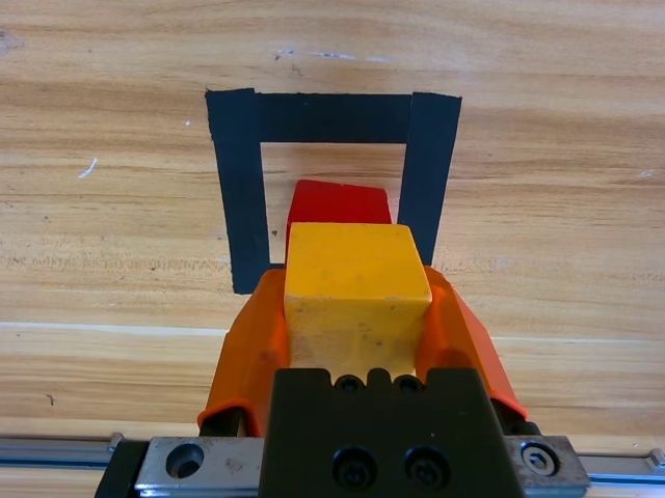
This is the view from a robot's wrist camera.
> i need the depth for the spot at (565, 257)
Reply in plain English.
Maybe 20.3 cm.
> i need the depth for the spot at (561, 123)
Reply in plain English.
Maybe 16.6 cm.
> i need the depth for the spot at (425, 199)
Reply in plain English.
Maybe 18.7 cm.
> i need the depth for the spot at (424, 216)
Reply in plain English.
Maybe 19.2 cm.
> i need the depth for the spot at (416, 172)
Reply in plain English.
Maybe 18.0 cm.
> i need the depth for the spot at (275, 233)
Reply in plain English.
Maybe 19.9 cm.
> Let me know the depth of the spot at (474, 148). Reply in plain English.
It's about 17.3 cm away.
